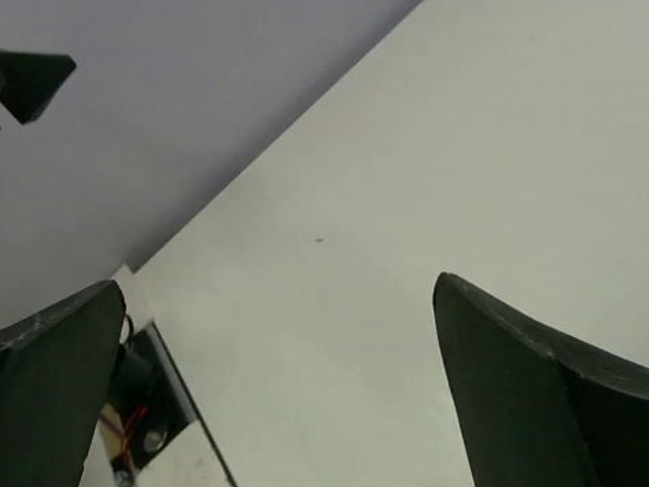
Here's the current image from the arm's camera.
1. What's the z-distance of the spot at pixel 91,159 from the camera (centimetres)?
78.4 centimetres
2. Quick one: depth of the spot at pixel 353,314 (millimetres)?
537 millimetres
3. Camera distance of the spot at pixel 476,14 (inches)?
30.2 inches
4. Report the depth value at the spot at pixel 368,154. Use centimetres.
69.3 centimetres
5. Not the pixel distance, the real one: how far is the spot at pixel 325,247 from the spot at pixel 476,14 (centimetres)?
42.2 centimetres
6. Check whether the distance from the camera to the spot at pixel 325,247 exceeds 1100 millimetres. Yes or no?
no
